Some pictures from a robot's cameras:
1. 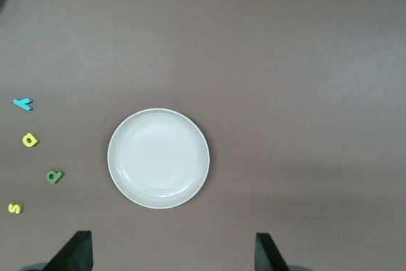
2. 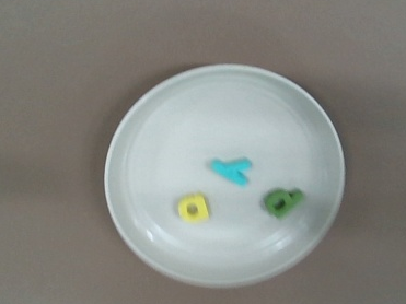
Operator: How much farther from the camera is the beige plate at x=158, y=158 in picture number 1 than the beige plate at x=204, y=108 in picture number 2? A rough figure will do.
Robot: 9 inches
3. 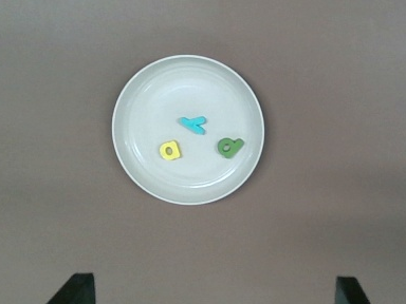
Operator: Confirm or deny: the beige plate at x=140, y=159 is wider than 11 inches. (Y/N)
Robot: N
